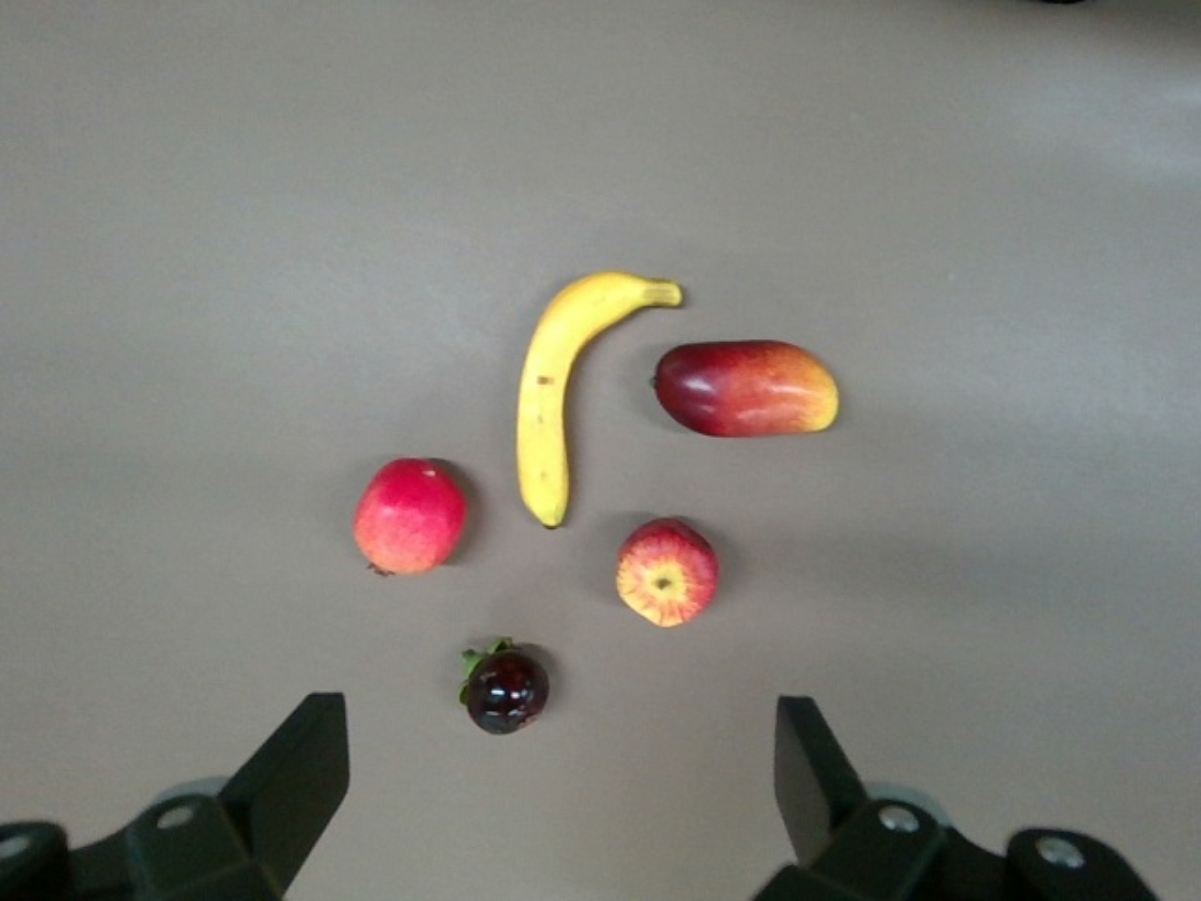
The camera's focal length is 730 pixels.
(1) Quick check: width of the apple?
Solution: 2.7 inches
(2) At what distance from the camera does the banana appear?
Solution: 19.5 inches
